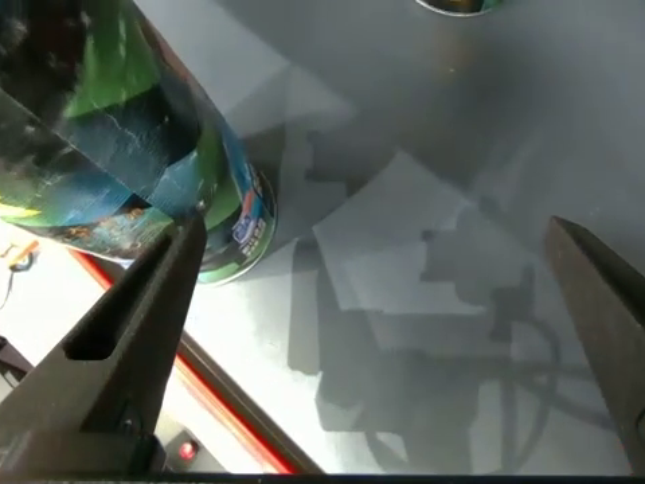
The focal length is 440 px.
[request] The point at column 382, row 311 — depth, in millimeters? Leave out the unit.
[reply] 207
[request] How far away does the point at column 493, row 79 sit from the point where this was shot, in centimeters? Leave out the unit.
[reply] 24.0
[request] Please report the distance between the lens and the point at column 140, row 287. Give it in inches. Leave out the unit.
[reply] 3.8
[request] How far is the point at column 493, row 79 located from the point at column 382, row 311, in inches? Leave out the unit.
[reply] 5.7
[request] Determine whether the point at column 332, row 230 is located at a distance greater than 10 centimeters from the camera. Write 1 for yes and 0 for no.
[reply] 1
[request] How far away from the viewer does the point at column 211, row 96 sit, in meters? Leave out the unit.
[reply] 0.243
